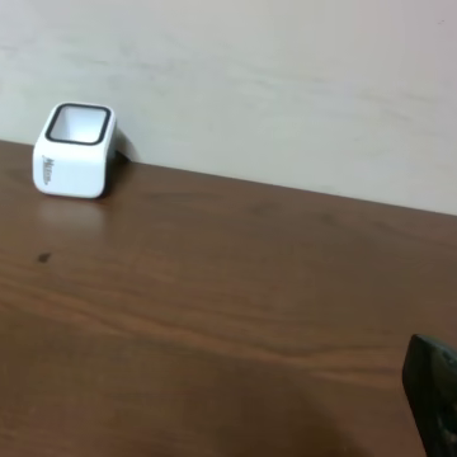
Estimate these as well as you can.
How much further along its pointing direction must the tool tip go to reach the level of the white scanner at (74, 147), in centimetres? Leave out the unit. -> 39.7
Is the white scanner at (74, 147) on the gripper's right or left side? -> left
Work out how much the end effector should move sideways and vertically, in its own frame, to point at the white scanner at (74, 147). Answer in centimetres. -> 13.4 to the left; 4.3 down
